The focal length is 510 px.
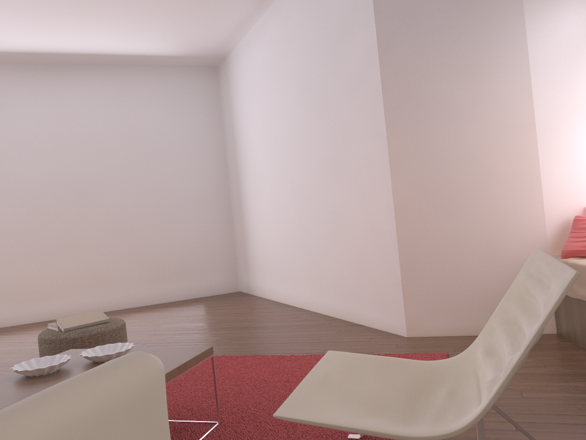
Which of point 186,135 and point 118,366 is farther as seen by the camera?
point 186,135

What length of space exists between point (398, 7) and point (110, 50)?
13.0 feet

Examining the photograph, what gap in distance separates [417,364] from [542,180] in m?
2.05

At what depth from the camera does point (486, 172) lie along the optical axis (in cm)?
356

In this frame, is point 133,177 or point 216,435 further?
point 133,177

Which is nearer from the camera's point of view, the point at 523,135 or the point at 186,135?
the point at 523,135

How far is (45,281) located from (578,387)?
235 inches

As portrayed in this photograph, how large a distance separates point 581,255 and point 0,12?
17.8 feet

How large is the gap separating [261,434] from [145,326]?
3358mm

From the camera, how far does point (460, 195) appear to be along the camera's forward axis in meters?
3.62

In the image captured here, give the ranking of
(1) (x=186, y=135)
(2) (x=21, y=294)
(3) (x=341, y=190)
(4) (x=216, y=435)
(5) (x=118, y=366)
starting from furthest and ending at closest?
(1) (x=186, y=135)
(2) (x=21, y=294)
(3) (x=341, y=190)
(4) (x=216, y=435)
(5) (x=118, y=366)

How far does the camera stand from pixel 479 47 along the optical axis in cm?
355

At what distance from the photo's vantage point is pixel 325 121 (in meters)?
4.58

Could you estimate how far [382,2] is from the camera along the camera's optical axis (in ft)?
12.3

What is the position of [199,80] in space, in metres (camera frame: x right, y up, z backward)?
(-1.33, 1.98, -7.20)

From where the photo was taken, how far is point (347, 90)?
13.8ft

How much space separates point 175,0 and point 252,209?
2.61 m

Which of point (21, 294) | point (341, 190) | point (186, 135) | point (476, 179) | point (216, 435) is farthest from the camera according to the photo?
point (186, 135)

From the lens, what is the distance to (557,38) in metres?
3.43

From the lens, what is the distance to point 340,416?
155 cm

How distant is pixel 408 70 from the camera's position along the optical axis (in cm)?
370

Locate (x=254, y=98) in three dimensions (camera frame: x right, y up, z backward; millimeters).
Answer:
(-465, 1463, -6107)

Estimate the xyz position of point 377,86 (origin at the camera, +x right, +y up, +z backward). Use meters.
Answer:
(0.64, 1.00, -3.81)
